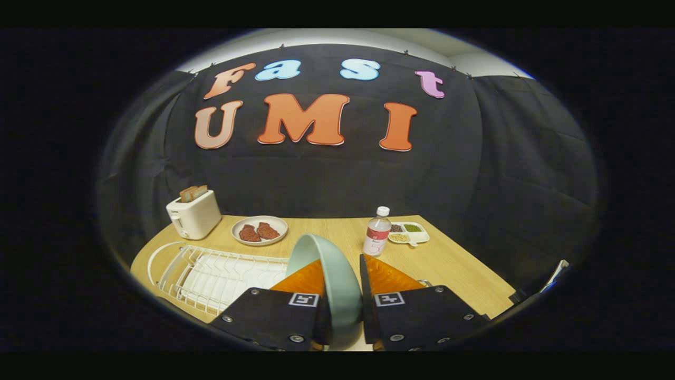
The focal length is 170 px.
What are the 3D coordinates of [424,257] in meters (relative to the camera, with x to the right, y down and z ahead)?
(0.259, 0.215, 0.462)

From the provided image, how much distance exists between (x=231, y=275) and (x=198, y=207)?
0.925ft

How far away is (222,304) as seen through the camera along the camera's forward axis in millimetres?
218

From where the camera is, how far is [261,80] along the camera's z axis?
0.506m

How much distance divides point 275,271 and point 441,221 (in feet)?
2.727

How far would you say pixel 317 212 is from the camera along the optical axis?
2.443 feet

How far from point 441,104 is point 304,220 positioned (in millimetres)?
888

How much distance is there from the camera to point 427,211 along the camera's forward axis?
0.803 metres

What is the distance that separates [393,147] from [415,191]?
260 millimetres

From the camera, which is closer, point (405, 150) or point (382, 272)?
point (382, 272)

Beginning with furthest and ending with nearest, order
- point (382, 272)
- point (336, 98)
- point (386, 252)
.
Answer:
point (336, 98), point (386, 252), point (382, 272)

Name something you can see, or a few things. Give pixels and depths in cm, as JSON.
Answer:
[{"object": "divided snack tray", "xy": [409, 233], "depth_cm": 58.0}, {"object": "green plate", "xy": [329, 279], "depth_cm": 9.7}, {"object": "white dish rack", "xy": [221, 277], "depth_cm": 29.7}, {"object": "bottle", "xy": [376, 232], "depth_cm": 42.0}, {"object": "toaster", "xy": [193, 214], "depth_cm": 38.9}]

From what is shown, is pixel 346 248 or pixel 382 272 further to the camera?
pixel 346 248

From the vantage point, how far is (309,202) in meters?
0.723

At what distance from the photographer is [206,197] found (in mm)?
469

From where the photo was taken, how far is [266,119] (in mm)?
578

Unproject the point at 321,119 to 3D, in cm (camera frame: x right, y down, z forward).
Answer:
(-7.6, -34.4, 60.5)

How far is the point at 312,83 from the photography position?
0.544 m
